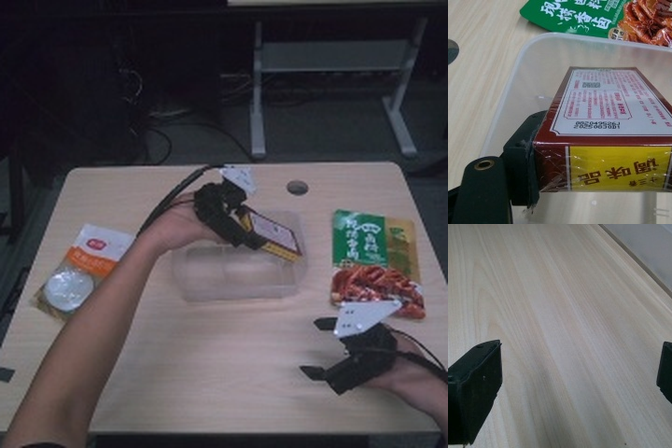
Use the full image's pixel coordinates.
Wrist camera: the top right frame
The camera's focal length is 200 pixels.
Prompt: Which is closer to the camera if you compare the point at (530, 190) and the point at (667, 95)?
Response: The point at (530, 190)

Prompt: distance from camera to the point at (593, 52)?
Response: Approximately 16.4 centimeters

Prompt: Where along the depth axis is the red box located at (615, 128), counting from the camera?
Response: Approximately 7.4 centimeters

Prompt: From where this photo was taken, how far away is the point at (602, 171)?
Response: Approximately 7.0 centimeters

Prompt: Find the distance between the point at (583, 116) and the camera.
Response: Approximately 8.4 centimeters

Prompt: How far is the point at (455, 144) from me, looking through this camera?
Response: Approximately 23.3 centimeters

